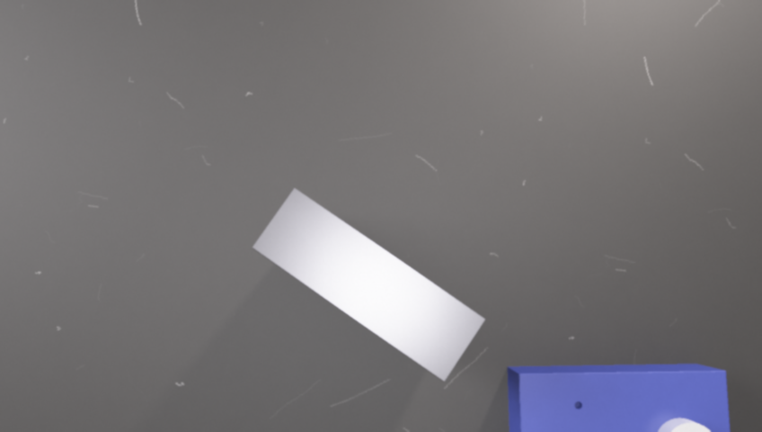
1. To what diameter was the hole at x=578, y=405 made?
0.2 inches.
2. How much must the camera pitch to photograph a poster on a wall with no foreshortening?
84 degrees.
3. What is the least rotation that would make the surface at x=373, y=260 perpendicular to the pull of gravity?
0 degrees.
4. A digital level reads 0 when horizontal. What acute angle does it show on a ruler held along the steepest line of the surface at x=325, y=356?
0 degrees.
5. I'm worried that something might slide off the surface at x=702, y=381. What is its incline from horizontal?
0 degrees.
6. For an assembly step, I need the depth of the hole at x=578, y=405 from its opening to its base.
0.2 inches.
